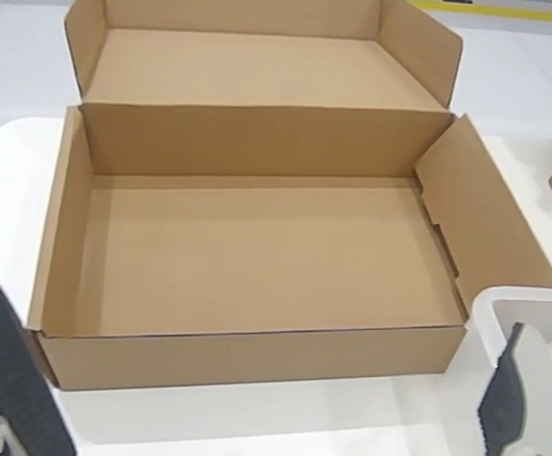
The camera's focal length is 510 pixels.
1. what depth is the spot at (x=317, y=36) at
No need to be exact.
61 centimetres, roughly.
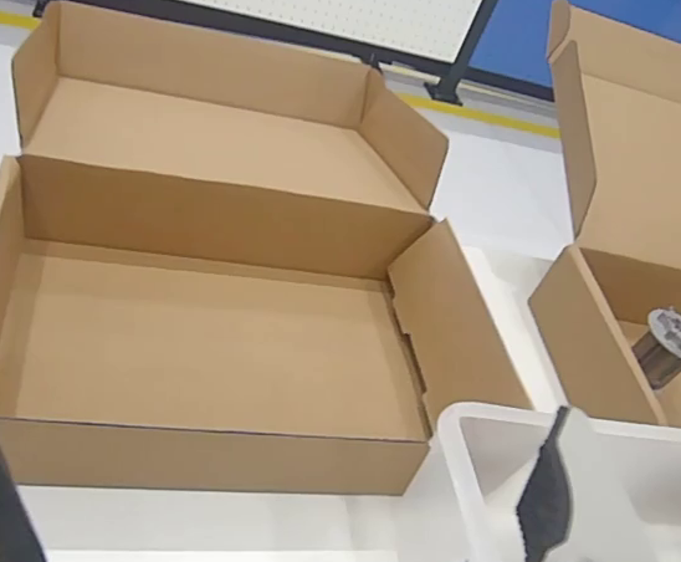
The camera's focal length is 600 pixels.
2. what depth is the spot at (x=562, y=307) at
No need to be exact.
52 centimetres, roughly.
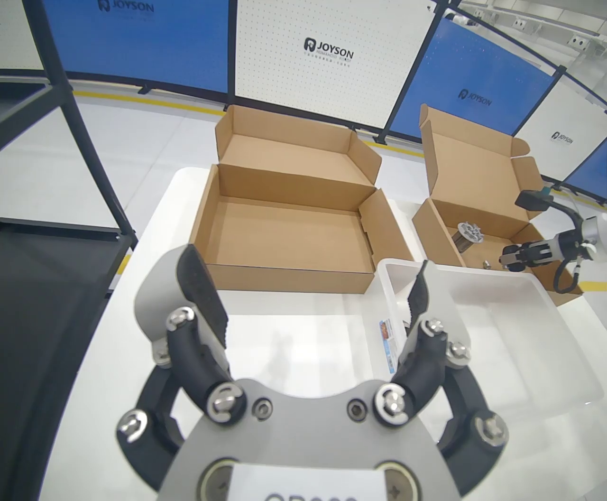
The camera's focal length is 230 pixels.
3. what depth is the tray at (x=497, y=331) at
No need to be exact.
39 centimetres, roughly.
